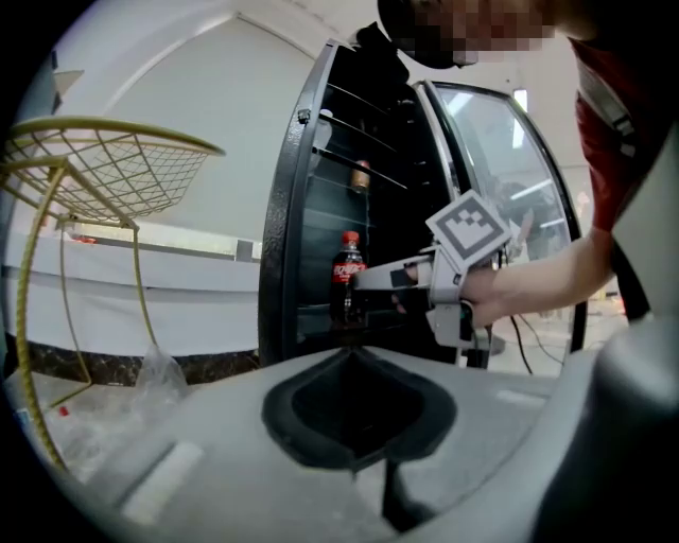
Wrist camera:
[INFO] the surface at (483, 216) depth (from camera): 0.118 meters
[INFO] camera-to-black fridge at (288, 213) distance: 0.144 meters
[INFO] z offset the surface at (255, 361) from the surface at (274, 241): 0.328 meters
